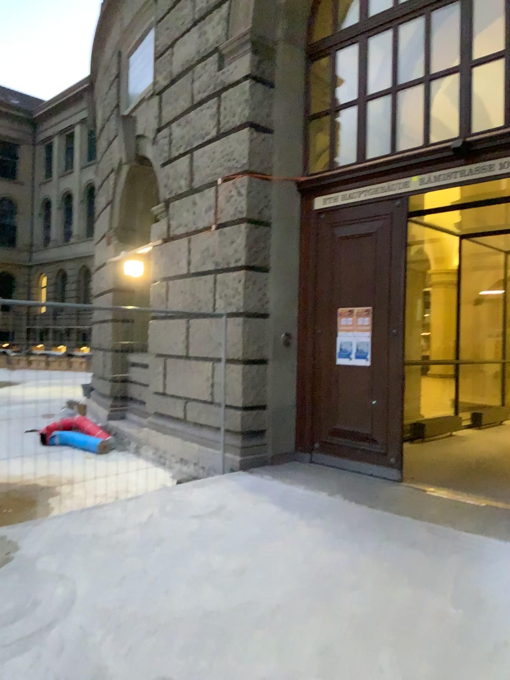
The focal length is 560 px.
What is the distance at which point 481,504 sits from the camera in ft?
15.6

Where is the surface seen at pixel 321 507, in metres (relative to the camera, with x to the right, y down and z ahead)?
(0.54, 1.41, 4.55)

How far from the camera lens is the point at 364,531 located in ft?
13.5

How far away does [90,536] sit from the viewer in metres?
3.98

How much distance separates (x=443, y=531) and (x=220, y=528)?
5.39 feet

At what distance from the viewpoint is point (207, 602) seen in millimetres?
3098

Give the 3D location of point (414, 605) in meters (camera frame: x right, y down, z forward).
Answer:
(0.88, 1.49, 3.09)

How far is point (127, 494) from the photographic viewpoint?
4.88 m

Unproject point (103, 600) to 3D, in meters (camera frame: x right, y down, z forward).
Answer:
(-0.83, 1.48, 3.13)

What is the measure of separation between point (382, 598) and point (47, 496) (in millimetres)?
2733

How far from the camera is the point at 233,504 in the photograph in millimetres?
4555

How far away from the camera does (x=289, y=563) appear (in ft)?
11.8

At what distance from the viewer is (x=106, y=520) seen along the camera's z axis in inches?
166

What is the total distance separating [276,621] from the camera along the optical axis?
2.88 m
